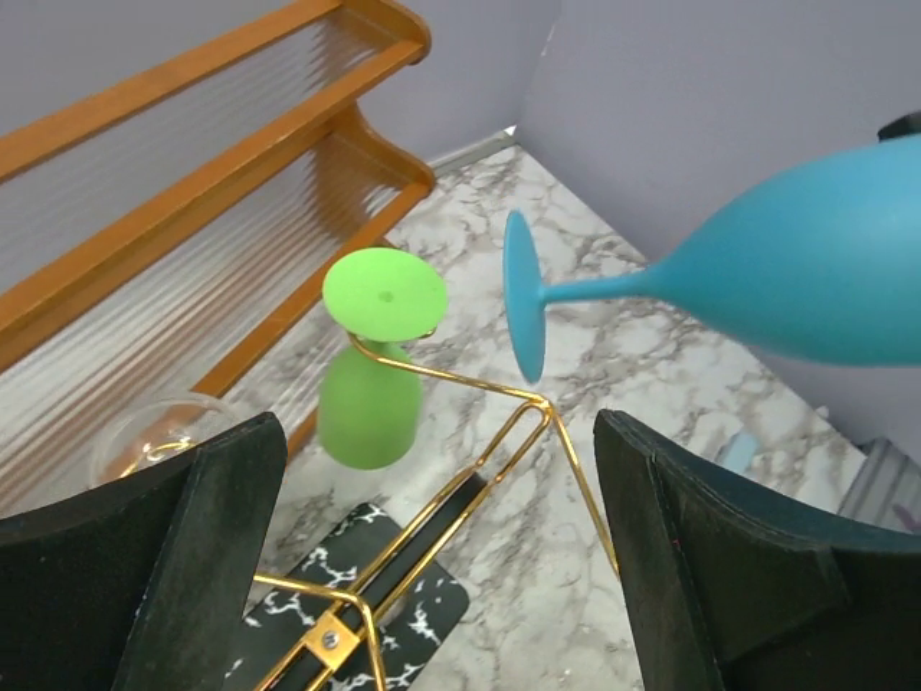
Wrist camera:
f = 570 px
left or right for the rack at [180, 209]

Left

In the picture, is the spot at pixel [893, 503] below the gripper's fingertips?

Yes

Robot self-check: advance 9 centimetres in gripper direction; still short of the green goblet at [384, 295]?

Yes

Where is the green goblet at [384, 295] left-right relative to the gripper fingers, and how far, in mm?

Left by 41 millimetres

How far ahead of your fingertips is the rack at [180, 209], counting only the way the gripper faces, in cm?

Around 19.7 centimetres

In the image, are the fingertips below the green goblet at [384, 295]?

Yes

